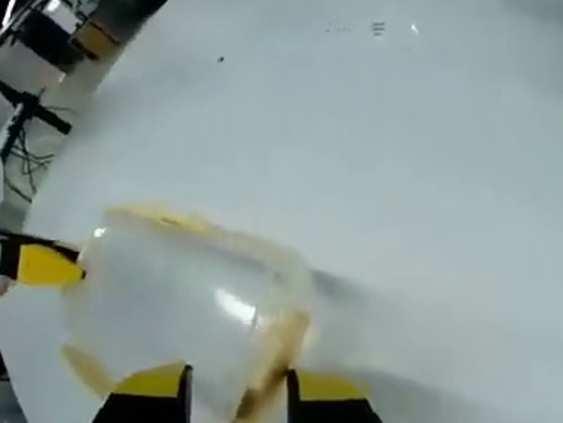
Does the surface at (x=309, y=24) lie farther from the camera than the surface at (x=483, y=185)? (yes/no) Yes.
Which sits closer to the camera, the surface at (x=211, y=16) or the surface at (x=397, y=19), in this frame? The surface at (x=397, y=19).
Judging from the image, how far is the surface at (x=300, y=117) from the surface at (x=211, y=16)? 40cm.
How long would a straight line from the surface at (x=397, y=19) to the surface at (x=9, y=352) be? 76cm.
